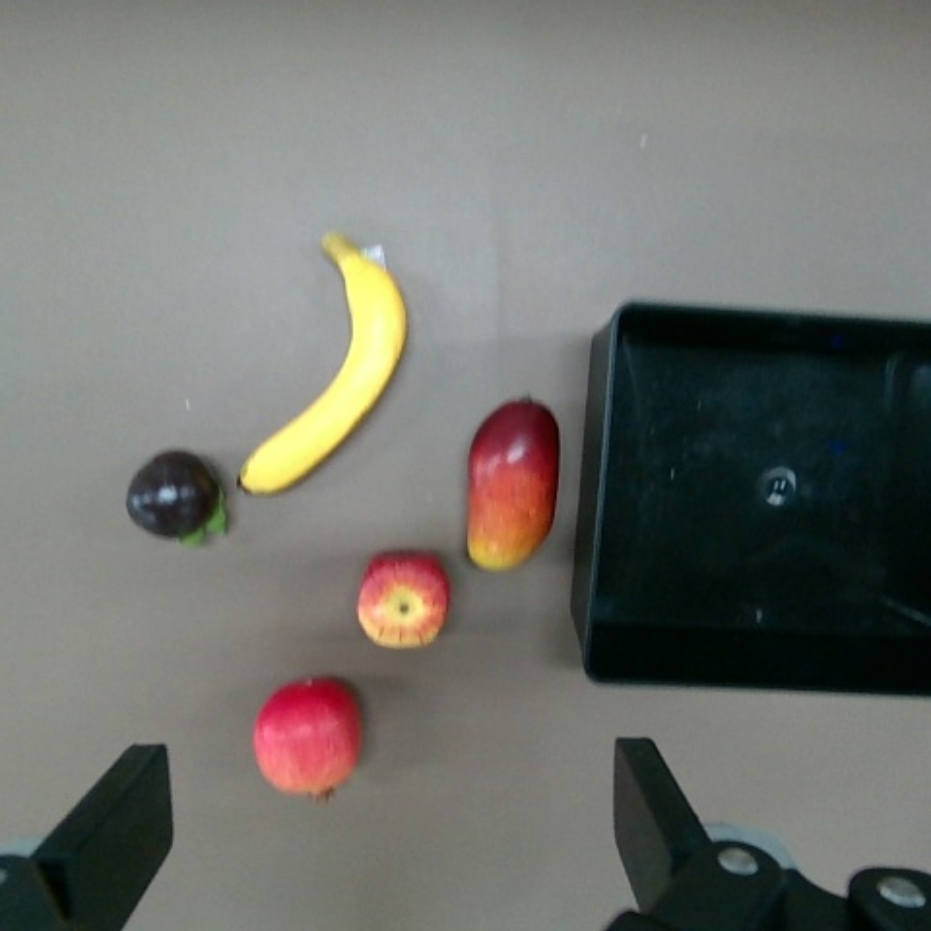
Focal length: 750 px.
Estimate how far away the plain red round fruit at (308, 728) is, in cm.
50.2
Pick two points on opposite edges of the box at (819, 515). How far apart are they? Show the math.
Real size ~ 24.0 cm
Edge pixels: (812, 690), (828, 314)
Size in pixels = sqrt((828 - 812)**2 + (690 - 314)**2) = 376 px
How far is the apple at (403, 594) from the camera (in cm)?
50.5
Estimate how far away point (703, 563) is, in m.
0.568
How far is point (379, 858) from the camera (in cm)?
59.2
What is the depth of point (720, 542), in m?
0.566
